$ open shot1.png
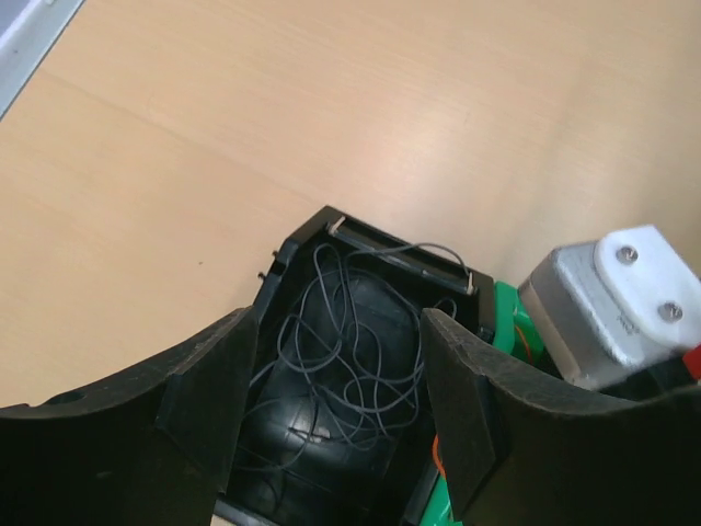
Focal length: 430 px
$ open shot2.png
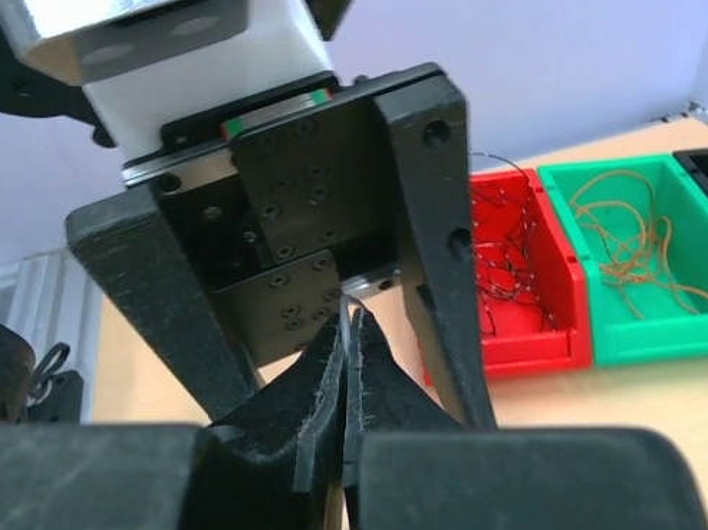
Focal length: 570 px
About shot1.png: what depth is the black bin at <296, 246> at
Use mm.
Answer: 231 millimeters from the camera.
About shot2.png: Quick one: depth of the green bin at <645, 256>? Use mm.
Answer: Looks like 495 millimeters.
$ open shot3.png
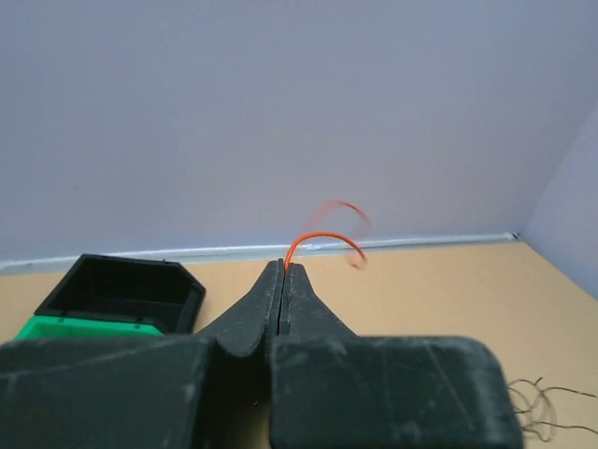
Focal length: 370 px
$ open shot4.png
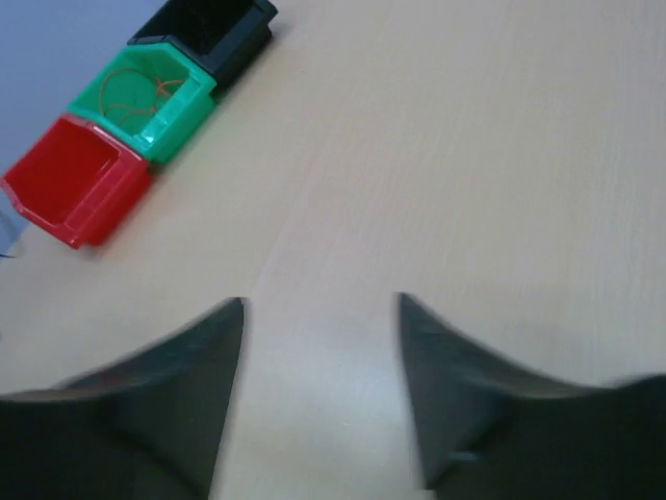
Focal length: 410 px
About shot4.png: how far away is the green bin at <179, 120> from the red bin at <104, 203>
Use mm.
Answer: Somewhere around 122 millimeters.
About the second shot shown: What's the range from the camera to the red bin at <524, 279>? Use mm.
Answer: It's about 493 millimeters away.
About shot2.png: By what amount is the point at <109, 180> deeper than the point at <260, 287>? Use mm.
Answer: 423 millimeters.
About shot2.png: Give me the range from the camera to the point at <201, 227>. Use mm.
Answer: Roughly 162 millimeters.
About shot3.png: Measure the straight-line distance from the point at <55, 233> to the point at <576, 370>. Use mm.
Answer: roughly 869 millimeters
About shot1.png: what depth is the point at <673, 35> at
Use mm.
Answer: 338 millimeters, roughly.
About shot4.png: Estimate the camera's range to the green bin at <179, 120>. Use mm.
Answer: The green bin at <179, 120> sits about 459 millimeters away.
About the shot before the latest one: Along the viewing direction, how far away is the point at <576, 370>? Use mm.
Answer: About 563 millimeters.
